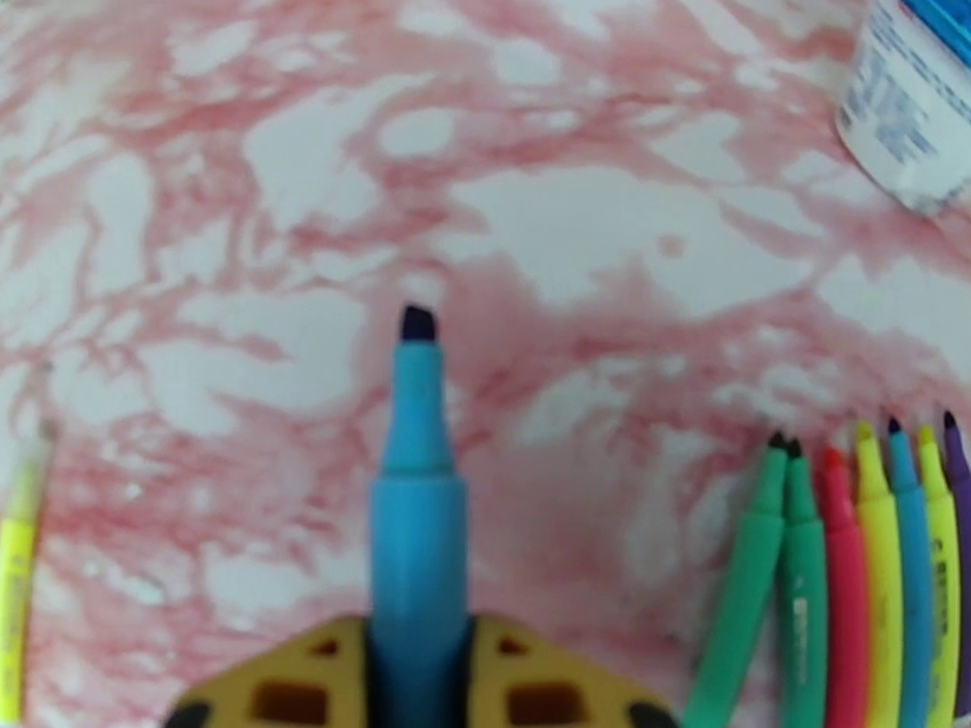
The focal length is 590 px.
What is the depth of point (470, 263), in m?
0.191
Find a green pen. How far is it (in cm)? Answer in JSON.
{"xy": [747, 583], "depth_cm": 13.4}
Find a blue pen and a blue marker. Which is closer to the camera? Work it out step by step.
Blue pen: pixel (904, 476), depth ≈ 13.3 cm
Blue marker: pixel (421, 612), depth ≈ 7.6 cm
Compare the depths: 7.6 < 13.3
Closer: blue marker
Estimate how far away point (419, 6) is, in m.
0.237
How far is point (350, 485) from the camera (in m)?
0.175
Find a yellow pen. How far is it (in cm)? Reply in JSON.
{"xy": [876, 508], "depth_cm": 13.2}
